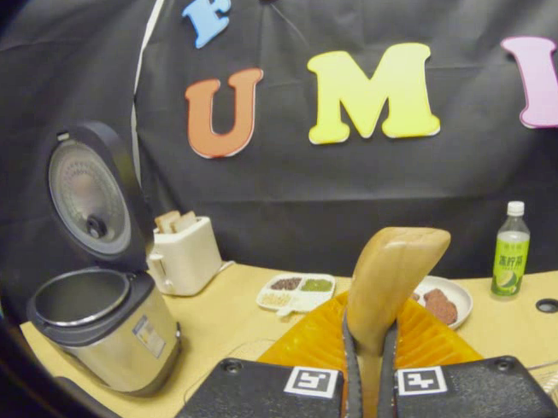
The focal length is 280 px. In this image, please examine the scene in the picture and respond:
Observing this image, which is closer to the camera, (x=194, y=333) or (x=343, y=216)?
(x=194, y=333)

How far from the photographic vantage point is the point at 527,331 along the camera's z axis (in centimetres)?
26.2

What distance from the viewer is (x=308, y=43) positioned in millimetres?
708

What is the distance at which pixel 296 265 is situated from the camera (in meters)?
0.835

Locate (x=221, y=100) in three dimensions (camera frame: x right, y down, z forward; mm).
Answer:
(-219, -406, 869)

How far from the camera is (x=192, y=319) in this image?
515 mm

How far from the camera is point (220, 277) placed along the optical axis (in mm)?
719

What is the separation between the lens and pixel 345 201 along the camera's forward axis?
725mm

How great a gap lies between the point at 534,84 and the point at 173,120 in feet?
3.884

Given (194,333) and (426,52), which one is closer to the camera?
(194,333)

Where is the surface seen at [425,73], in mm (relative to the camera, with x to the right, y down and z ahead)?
(360, -404, 560)

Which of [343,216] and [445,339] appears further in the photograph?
[343,216]

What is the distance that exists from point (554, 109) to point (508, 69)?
17.5cm

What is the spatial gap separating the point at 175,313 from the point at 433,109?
82.8cm

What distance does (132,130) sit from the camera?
0.997 m

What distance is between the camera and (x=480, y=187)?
0.539 metres

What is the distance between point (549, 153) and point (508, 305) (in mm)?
457

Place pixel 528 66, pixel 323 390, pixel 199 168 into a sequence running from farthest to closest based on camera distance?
pixel 199 168 > pixel 528 66 > pixel 323 390

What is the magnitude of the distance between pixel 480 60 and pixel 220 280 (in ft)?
3.150

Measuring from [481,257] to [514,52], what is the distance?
0.653 meters

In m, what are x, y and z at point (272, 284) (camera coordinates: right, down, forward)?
(-0.025, 0.201, 0.633)

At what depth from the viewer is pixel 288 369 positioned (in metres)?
0.072

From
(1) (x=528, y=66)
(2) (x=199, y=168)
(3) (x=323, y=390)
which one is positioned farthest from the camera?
(2) (x=199, y=168)
